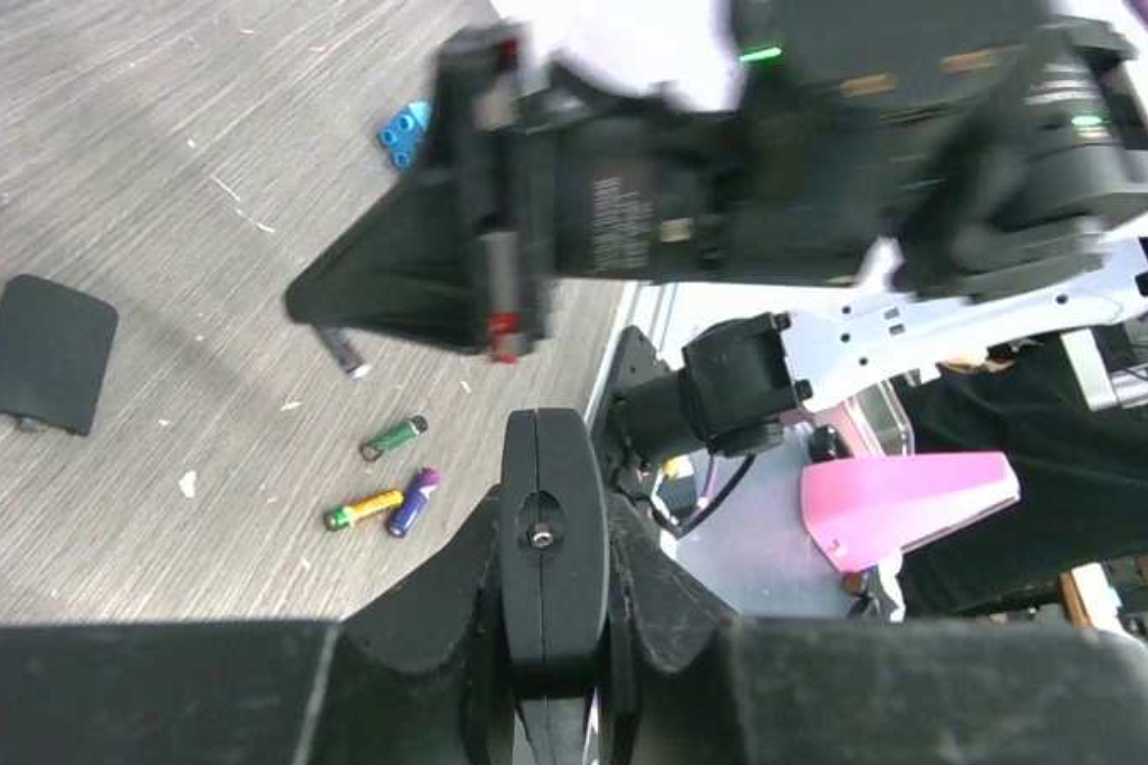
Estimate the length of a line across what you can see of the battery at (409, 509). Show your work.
True size ≈ 4.2 cm
Endpoints: (393, 536), (433, 471)
Size in the image = √((433 − 393)² + (536 − 471)²) = 76 px
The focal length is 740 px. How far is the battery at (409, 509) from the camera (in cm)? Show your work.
Distance from the camera = focal length × true size / size in the image = 740 × 4.2 / 76 = 40.9 cm
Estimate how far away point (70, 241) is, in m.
0.298
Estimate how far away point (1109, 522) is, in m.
1.086
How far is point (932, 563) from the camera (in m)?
1.240
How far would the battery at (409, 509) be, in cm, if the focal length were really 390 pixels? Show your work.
Distance from the camera = focal length × true size / size in the image = 390 × 4.2 / 76 = 21.6 cm
